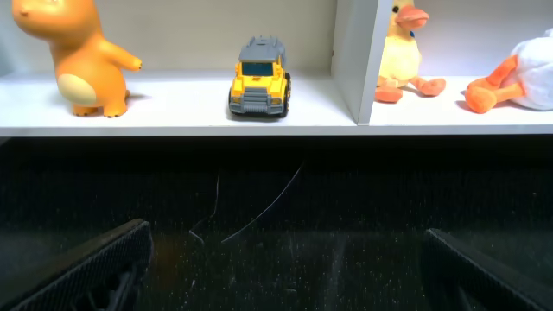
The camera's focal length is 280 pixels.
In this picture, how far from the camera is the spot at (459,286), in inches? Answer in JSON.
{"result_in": 3}
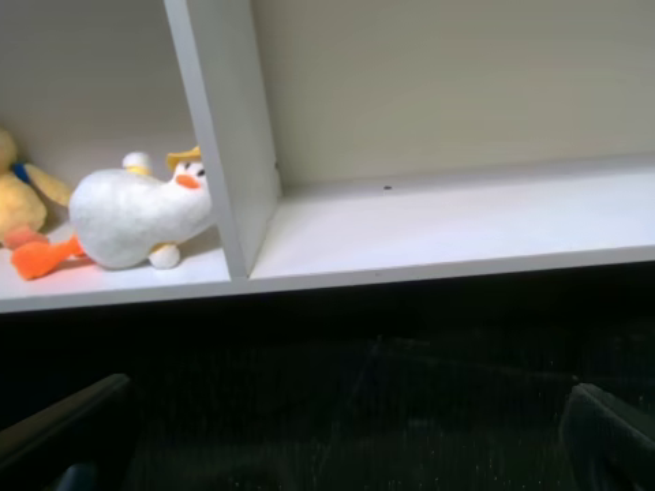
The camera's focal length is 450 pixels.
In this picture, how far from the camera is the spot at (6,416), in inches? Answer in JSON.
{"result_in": 14}
